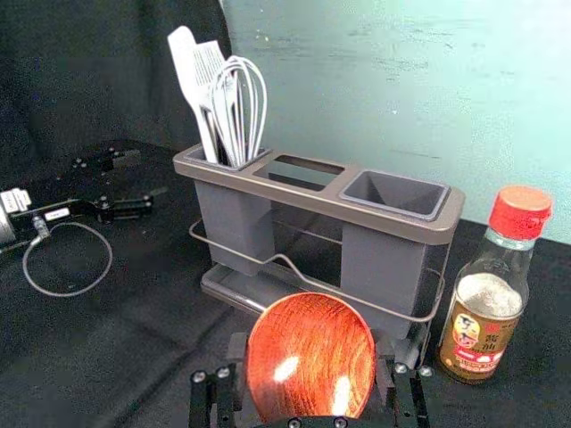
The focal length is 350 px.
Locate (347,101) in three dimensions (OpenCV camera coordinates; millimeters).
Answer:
(142, -257, 793)

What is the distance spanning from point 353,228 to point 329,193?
3.1 centimetres

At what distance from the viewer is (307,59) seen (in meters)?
0.793

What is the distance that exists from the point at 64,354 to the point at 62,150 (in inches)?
21.84

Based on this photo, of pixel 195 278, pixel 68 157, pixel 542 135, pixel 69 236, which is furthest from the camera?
pixel 68 157

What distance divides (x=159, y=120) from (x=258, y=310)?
68.2 cm

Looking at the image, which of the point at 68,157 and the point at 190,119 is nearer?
the point at 68,157

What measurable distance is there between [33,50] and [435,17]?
2.436ft

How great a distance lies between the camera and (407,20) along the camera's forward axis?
651 millimetres

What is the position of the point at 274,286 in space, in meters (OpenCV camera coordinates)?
(-0.011, 0.079, 0.387)

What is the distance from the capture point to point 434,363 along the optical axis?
0.307 meters

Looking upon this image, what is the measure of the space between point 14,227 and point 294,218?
33.4cm

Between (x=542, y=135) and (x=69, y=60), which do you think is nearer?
(x=542, y=135)

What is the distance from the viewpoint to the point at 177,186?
0.618 metres

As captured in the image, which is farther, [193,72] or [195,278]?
[195,278]

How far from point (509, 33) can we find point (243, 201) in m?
0.576

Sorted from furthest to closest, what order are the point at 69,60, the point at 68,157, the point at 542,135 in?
the point at 68,157 → the point at 69,60 → the point at 542,135

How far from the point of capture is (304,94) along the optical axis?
0.840m

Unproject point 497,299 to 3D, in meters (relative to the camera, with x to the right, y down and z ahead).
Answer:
(0.146, 0.058, 0.239)

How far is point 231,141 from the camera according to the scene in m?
0.309

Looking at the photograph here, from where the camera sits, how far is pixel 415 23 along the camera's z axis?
0.647 metres

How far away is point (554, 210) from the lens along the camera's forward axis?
67.9 centimetres

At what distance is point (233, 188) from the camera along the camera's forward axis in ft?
0.939
